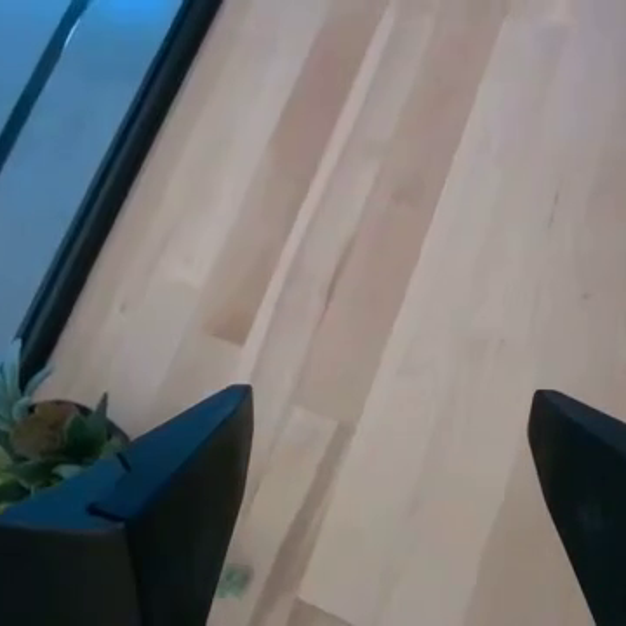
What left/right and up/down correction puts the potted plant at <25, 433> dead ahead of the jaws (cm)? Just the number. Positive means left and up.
(17.6, -10.0)
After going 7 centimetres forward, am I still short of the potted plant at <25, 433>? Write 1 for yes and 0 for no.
1
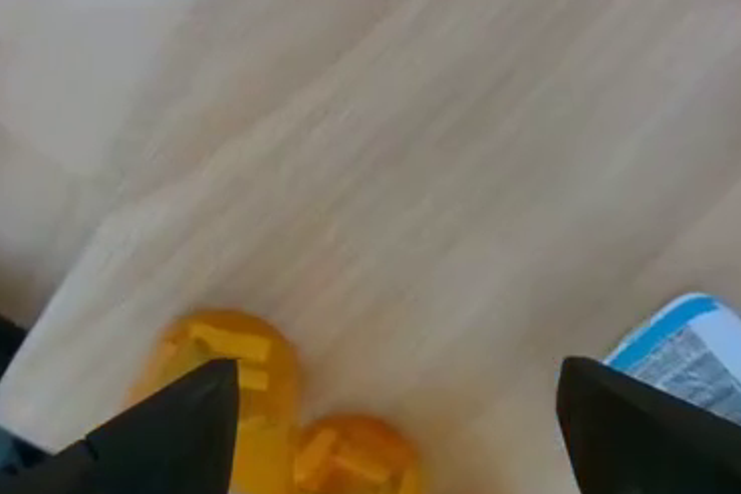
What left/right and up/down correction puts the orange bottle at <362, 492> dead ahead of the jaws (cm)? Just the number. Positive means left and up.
(0.4, -4.9)
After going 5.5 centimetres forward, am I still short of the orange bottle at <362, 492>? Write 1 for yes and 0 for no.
0
